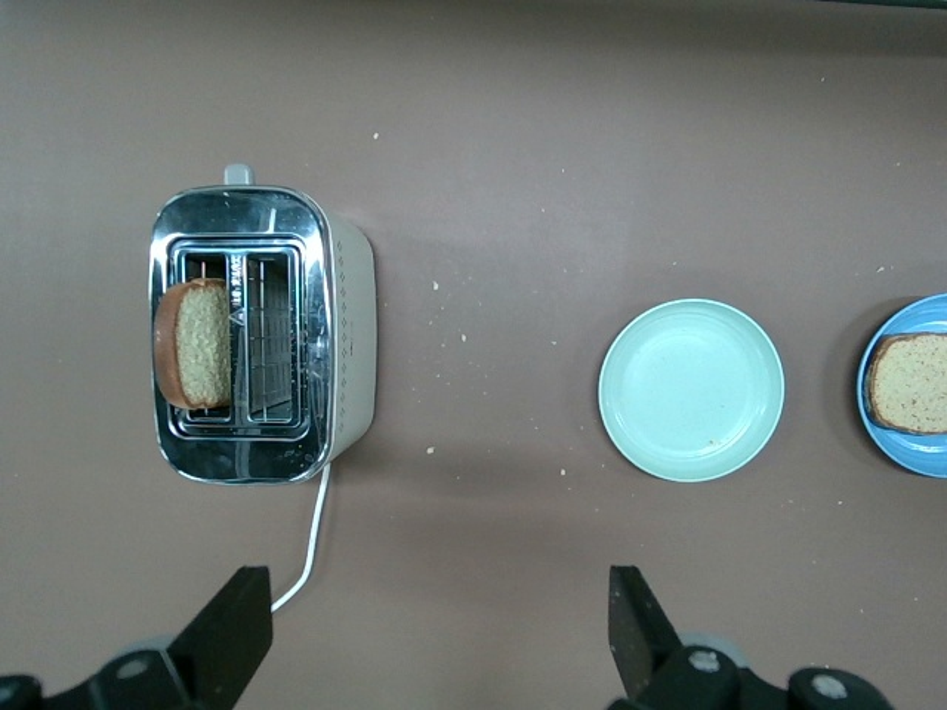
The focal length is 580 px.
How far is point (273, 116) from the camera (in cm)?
63.7
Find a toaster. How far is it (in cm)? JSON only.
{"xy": [341, 340], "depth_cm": 49.1}
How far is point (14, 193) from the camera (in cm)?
65.5
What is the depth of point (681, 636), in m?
0.66
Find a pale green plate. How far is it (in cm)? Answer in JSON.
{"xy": [691, 391], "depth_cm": 63.1}
